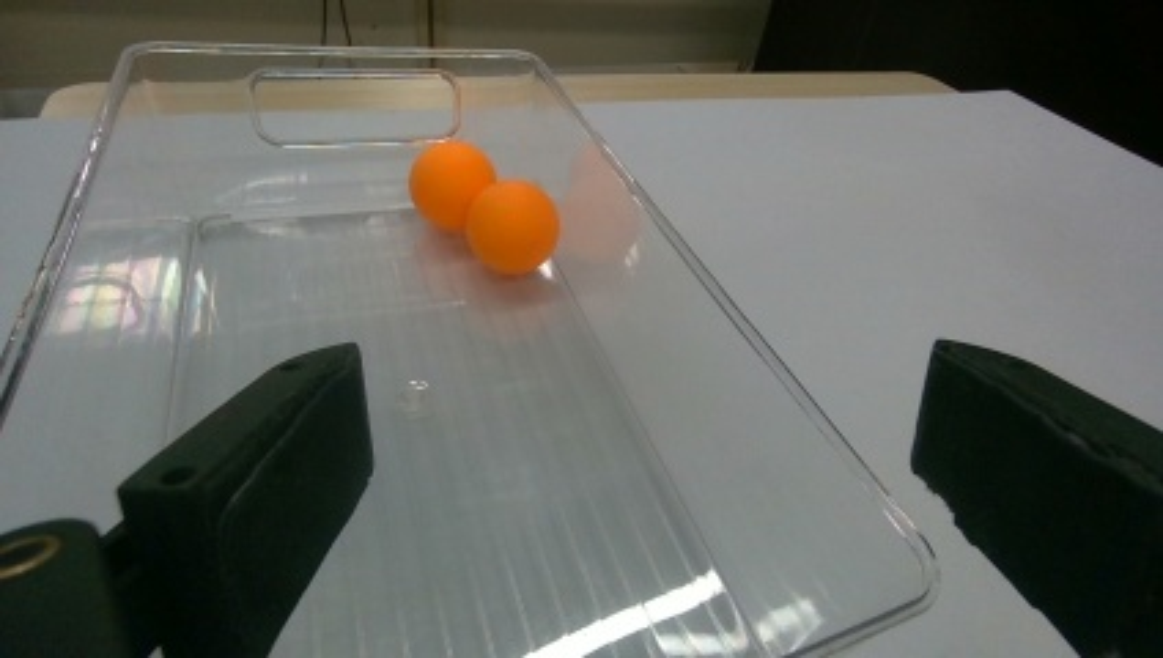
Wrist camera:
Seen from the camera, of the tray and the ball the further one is the ball.
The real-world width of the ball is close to 41 millimeters.
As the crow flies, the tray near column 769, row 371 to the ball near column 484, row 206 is 147 millimeters.
